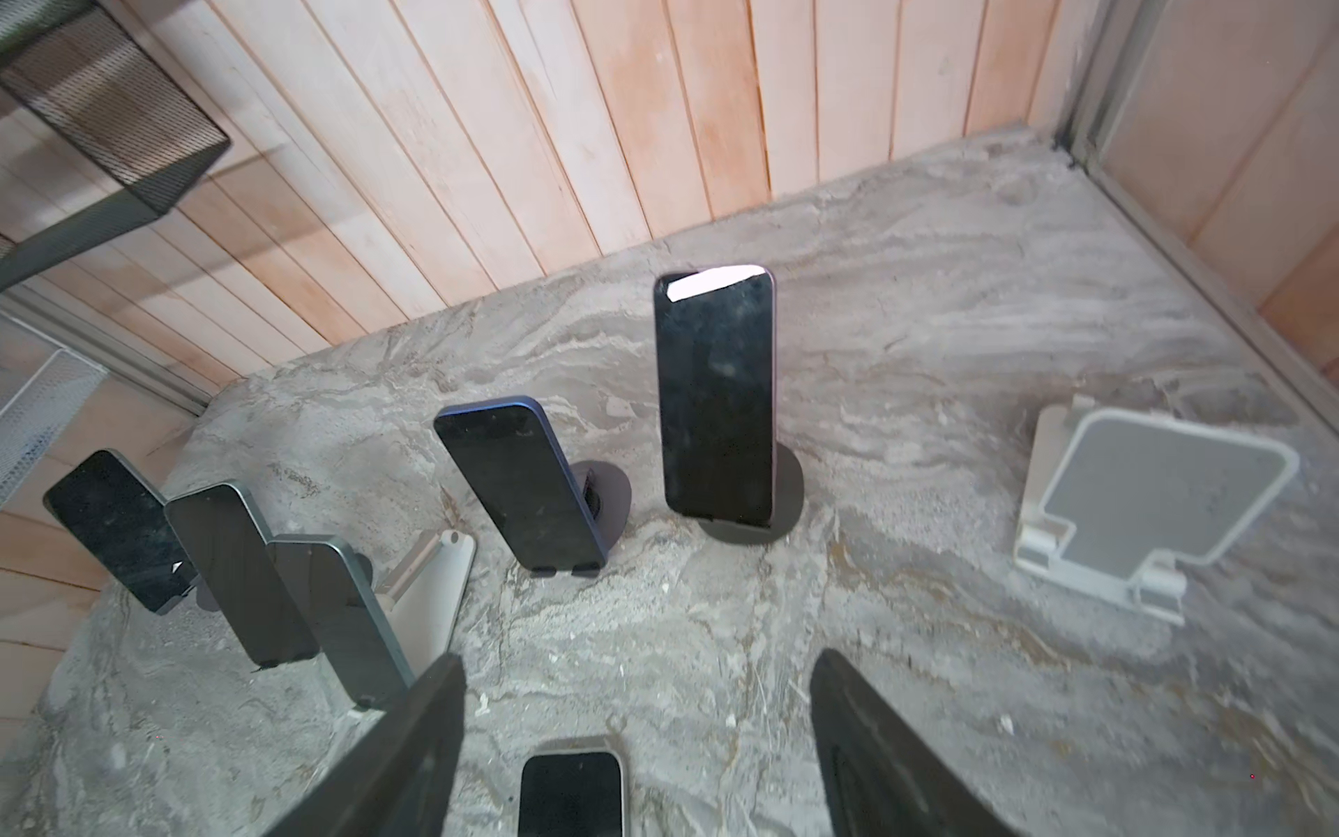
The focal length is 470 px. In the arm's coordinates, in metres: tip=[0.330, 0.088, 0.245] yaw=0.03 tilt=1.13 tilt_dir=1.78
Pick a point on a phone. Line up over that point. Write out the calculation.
Phone: at (713, 306)
Going straight down, the gripper lands at: (775, 740)
Gap right in the picture: about 0.018 m (as if seen from straight overhead; perspective puts the point's pixel left of the landing spot)
Gap up in the picture: about 0.184 m
Picture right, in the arm's axes = (cos(yaw), sin(yaw)) = (cos(0.03), sin(0.03)) = (1.000, 0.030)
Picture up, in the arm's axes = (-sin(yaw), cos(yaw)) = (-0.030, 1.000)
Move = gap right * picture right + gap up * picture up = 0.018 * (1.000, 0.030) + 0.184 * (-0.030, 1.000) = (0.012, 0.185) m
New position = tip + move = (0.330, 0.088) + (0.012, 0.185) = (0.342, 0.273) m
Distance to move = sqrt(0.012^2 + 0.185^2) = 0.185 m
Lined up before the move (within 0.02 m)? 0.185 >= 0.02, so no
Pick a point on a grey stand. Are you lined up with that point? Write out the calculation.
Grey stand: at (788, 501)
Going straight down, the gripper lands at: (775, 740)
Gap right in the picture: about 0.034 m
Gap up in the picture: about 0.134 m
Picture right, in the arm's axes = (cos(yaw), sin(yaw)) = (cos(0.03), sin(0.03)) = (1.000, 0.030)
Picture up, in the arm's axes = (-sin(yaw), cos(yaw)) = (-0.030, 1.000)
Move = gap right * picture right + gap up * picture up = 0.034 * (1.000, 0.030) + 0.134 * (-0.030, 1.000) = (0.030, 0.135) m
New position = tip + move = (0.330, 0.088) + (0.030, 0.135) = (0.360, 0.223) m
Distance to move = sqrt(0.030^2 + 0.135^2) = 0.138 m
Lined up (within 0.02 m)? 0.138 >= 0.02, so no
